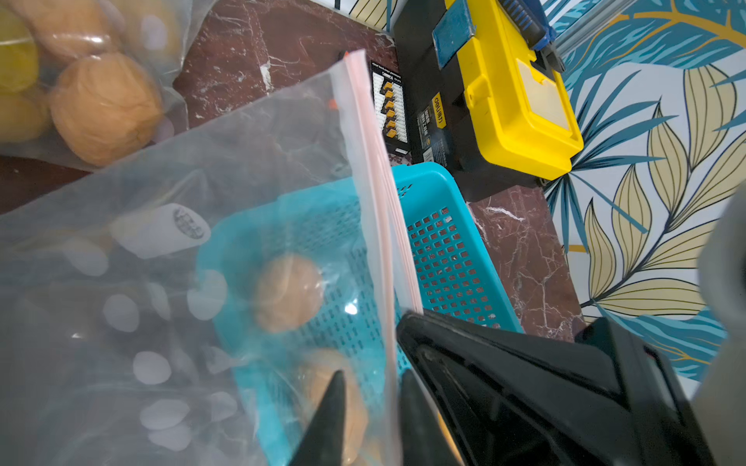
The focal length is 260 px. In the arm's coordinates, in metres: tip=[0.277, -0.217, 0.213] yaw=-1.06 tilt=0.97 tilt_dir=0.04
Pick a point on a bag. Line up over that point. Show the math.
Bag: at (91, 57)
Going straight down, the gripper lands at: (260, 352)
Gap right in the picture ~ -0.147 m
Gap up in the picture ~ 0.181 m
Picture right, in the arm's axes = (cos(yaw), sin(yaw)) = (cos(-1.06), sin(-1.06)) = (0.489, -0.872)
Picture up, in the arm's axes = (-sin(yaw), cos(yaw)) = (0.872, 0.489)
Move = gap right * picture right + gap up * picture up = -0.147 * (0.489, -0.872) + 0.181 * (0.872, 0.489) = (0.086, 0.217) m
Target = tip + move = (0.277, -0.217) + (0.086, 0.217) = (0.363, 0.000) m
Length of the move = sqrt(0.086**2 + 0.217**2) = 0.233 m
Lined up to begin with (within 0.02 m)? 0.233 >= 0.02, so no
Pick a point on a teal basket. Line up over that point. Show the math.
Teal basket: at (444, 246)
Going straight down, the gripper lands at: (260, 352)
Gap right in the picture ~ 0.184 m
Gap up in the picture ~ 0.109 m
Picture right, in the arm's axes = (cos(yaw), sin(yaw)) = (cos(-1.06), sin(-1.06)) = (0.489, -0.872)
Picture up, in the arm's axes = (-sin(yaw), cos(yaw)) = (0.872, 0.489)
Move = gap right * picture right + gap up * picture up = 0.184 * (0.489, -0.872) + 0.109 * (0.872, 0.489) = (0.185, -0.107) m
Target = tip + move = (0.277, -0.217) + (0.185, -0.107) = (0.462, -0.324) m
Length of the move = sqrt(0.185**2 + (-0.107)**2) = 0.214 m
Lined up to begin with (within 0.02 m)? 0.214 >= 0.02, so no
